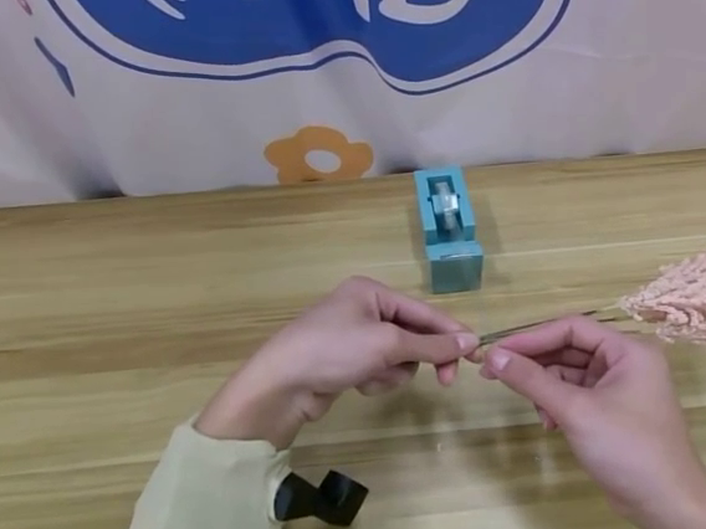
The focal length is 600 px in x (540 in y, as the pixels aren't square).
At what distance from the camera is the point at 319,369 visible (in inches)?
12.67

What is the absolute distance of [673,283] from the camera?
0.352m

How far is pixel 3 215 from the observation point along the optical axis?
25.19 inches

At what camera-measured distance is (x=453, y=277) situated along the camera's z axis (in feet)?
1.564

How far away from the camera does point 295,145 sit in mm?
572

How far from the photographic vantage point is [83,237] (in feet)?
1.983

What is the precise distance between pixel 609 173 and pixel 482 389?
0.978 feet

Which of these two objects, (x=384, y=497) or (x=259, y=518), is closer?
(x=259, y=518)

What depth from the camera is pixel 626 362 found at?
31.2cm

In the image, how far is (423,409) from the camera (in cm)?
44.8

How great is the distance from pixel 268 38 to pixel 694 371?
0.435m

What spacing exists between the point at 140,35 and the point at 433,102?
0.800ft

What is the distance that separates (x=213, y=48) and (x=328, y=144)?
0.469 ft

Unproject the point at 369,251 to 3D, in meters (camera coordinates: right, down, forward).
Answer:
(0.016, -0.013, 0.548)

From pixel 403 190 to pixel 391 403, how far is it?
0.802 ft

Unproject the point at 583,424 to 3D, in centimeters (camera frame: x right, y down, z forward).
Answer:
(11.7, 9.0, 29.5)

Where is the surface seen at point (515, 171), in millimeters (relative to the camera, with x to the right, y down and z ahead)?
(166, -106, 596)

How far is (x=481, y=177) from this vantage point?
594 mm

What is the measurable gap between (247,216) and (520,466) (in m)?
0.355

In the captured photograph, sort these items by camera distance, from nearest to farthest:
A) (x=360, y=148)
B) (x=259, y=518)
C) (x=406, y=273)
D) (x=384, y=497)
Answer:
(x=259, y=518)
(x=384, y=497)
(x=406, y=273)
(x=360, y=148)

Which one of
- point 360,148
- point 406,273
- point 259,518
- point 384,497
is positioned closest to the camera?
point 259,518

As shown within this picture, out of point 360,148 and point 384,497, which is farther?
point 360,148

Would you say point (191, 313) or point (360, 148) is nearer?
point (191, 313)
